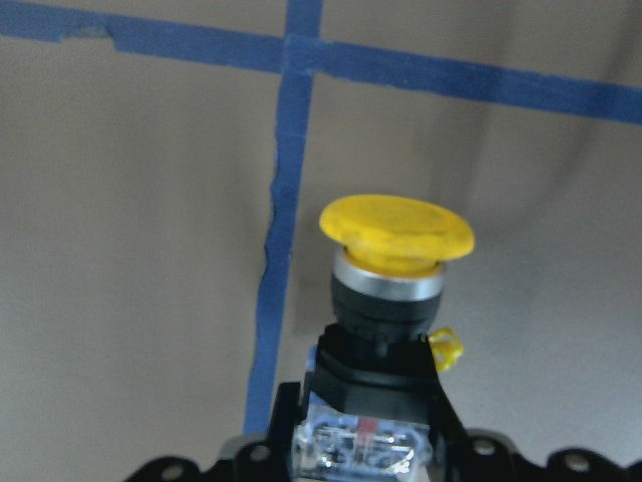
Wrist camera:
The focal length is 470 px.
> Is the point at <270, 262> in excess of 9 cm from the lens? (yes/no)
Yes.
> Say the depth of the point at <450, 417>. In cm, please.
13.1
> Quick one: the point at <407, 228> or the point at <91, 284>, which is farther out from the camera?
point at <91, 284>
